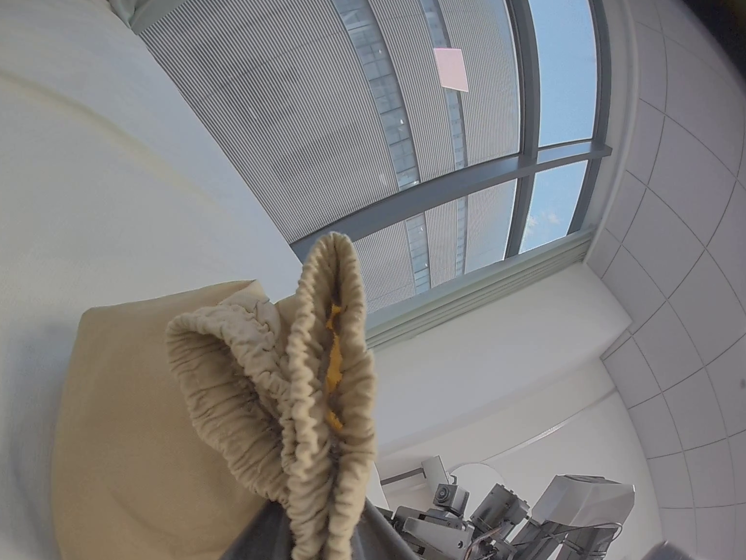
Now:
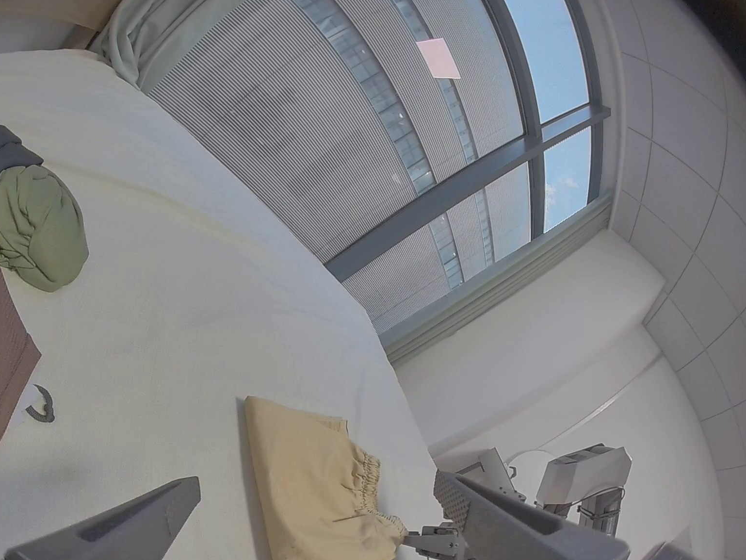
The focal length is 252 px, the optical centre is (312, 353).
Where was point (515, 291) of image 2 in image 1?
[479, 308]
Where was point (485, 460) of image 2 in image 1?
[427, 467]
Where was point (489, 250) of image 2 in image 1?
[460, 261]
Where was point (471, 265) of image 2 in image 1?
[440, 274]
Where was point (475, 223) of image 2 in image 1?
[452, 233]
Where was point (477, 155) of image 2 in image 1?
[467, 166]
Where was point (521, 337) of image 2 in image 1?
[479, 353]
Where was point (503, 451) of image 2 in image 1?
[446, 460]
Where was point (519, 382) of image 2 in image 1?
[470, 397]
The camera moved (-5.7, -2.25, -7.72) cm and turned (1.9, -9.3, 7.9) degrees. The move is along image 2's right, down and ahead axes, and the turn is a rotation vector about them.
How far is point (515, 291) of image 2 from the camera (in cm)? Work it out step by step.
In image 1: (479, 308)
Lens distortion: too large to triangulate
Depth ≈ 174.4 cm
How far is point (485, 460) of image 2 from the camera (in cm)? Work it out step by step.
In image 1: (427, 467)
Lens distortion: too large to triangulate
Depth ≈ 183.4 cm
